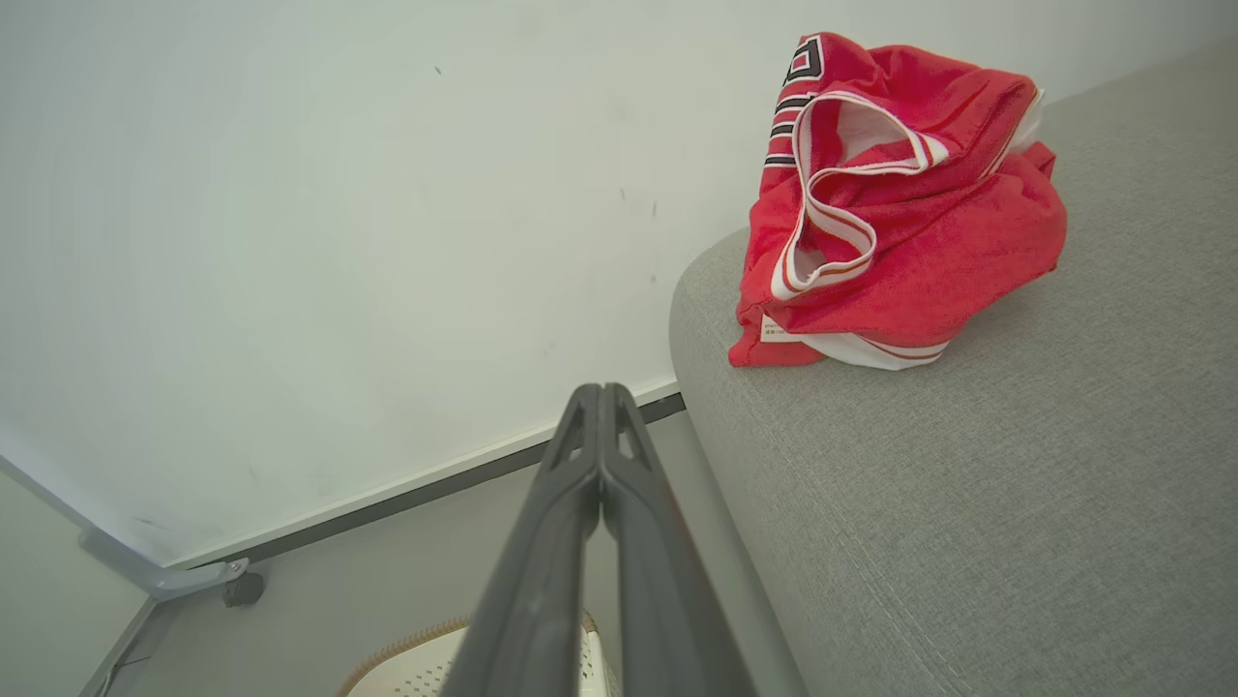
Operator: What's the depth to the grey seat at (982, 500)? Round it.
Robot: 8 in
Operator: Checking: how far is the small caster wheel at (243, 589) from my camera right now? Round it.
Robot: 32 in
Operator: How much is the width of the garment at (909, 214)? Round it.
Robot: 6 in
Operator: What's the straight distance from the garment at (909, 214) over to the grey seat at (982, 500)? Round it.
Robot: 6 in
